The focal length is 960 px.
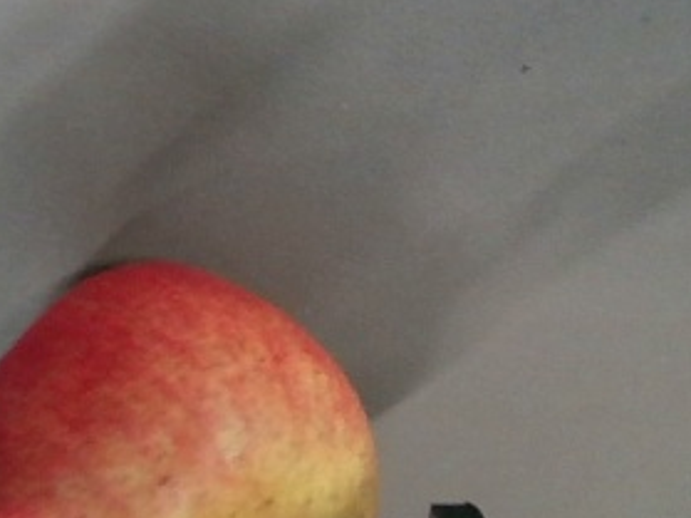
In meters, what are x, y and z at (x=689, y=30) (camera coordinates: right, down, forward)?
(0.069, -0.046, 0.200)

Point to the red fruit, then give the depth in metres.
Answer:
(157,491), 0.152 metres

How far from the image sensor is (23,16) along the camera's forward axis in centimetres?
17.1

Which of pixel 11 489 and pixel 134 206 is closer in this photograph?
pixel 11 489

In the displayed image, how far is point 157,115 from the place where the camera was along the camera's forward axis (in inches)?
7.28

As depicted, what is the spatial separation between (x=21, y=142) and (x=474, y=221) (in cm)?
9.6

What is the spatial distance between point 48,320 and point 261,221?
4.9 centimetres

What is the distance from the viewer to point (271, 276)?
204 mm

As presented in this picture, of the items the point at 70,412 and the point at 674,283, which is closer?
the point at 70,412

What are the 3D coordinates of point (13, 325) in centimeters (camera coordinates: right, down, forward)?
(-7.0, 1.4, 19.7)

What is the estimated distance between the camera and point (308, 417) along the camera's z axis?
0.543 ft

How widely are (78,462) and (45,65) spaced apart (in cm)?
7.5

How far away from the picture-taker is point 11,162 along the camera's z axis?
0.18 meters

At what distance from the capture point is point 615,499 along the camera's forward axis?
0.25m

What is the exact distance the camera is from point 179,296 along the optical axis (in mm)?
173

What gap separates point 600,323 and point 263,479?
3.95 inches

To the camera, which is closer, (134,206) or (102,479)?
(102,479)

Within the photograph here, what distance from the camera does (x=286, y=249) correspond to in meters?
0.20
